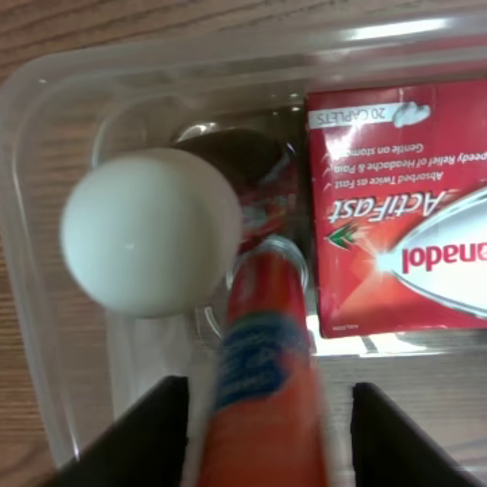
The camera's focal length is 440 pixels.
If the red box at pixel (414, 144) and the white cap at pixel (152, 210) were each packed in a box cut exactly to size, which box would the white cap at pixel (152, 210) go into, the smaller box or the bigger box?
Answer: the smaller box
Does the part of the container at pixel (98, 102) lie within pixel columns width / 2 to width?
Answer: no
